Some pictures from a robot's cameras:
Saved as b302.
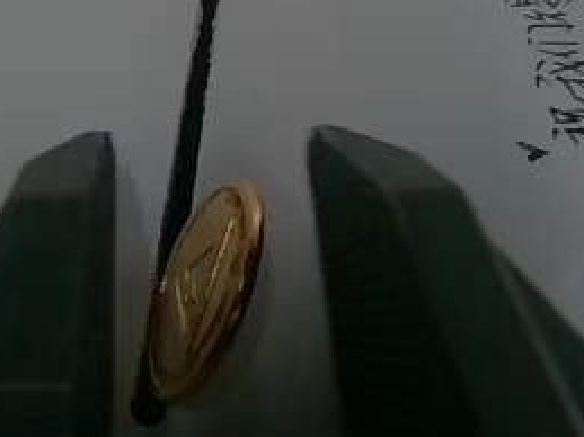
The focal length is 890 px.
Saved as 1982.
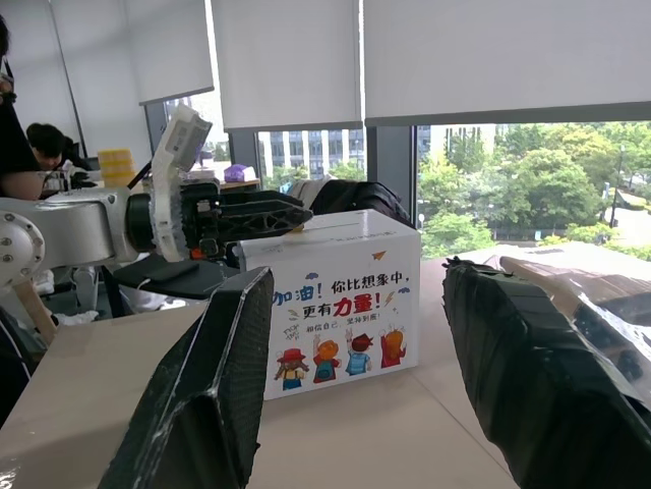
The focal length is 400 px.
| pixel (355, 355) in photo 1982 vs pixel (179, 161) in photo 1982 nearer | Pixel (179, 161) in photo 1982 |
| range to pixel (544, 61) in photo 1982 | 26.4 inches |
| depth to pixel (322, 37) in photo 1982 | 41.5 inches |
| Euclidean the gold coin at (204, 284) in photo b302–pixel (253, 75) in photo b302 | 1.8 inches |
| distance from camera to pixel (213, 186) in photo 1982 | 12.8 inches |
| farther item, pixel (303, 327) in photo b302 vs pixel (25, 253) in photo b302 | Pixel (303, 327) in photo b302 |
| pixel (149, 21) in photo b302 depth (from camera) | 5.1 inches |
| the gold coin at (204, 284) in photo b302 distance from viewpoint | 3.4 inches |
